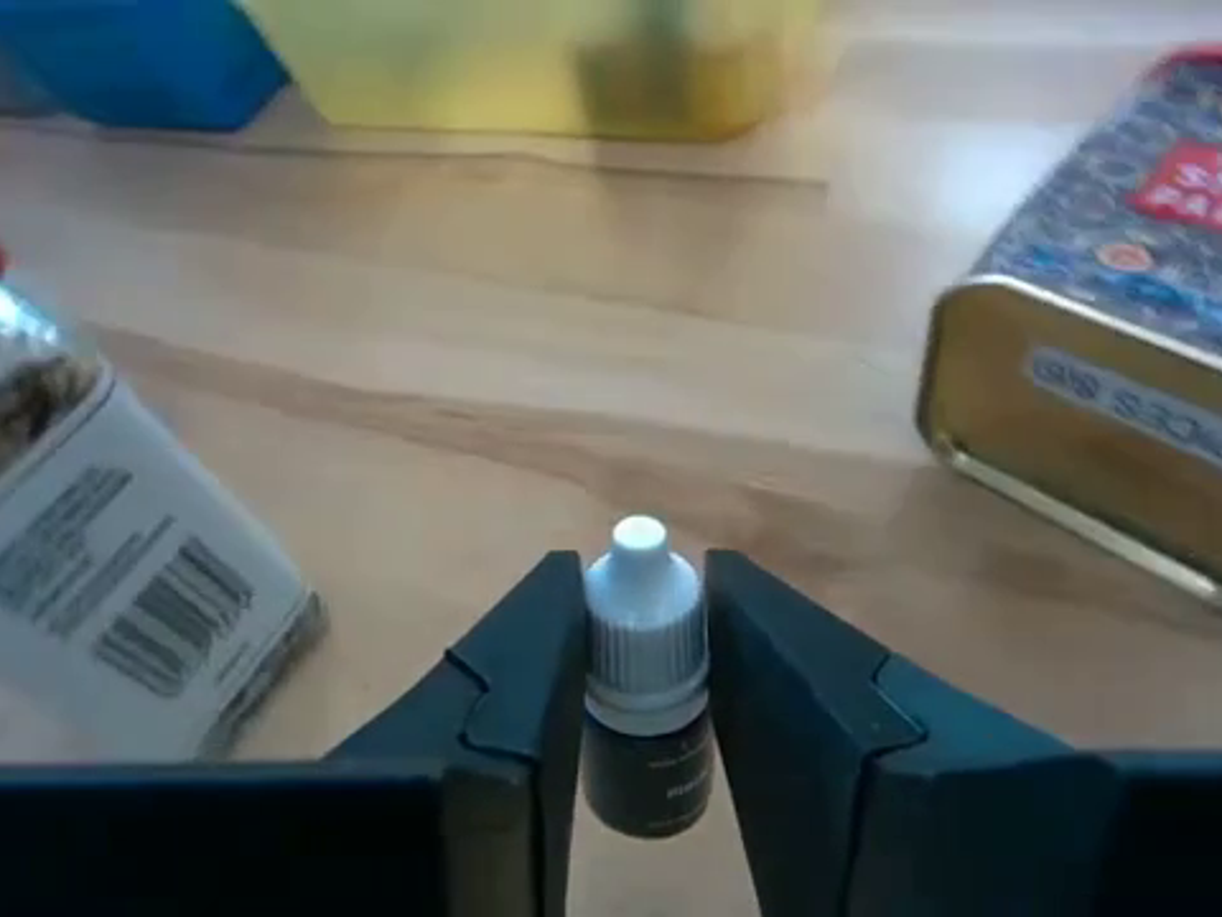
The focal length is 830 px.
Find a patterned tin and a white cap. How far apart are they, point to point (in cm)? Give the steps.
Patterned tin: at (1159, 385), depth: about 11.9 cm
White cap: at (650, 648), depth: about 9.4 cm
Difference across the image: about 8.2 cm
Depth difference = 11.9 - 9.4 = 2.5 cm
Straight-line distance = sqrt(difference across the image^2 + depth difference^2) = sqrt(8.2^2 + 2.5^2) = 8.6 cm
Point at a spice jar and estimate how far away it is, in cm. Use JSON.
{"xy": [1, 508], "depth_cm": 10.6}
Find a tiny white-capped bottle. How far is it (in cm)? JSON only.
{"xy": [650, 750], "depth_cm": 9.8}
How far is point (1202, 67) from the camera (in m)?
0.150
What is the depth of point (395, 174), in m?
0.273
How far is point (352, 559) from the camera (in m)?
0.180
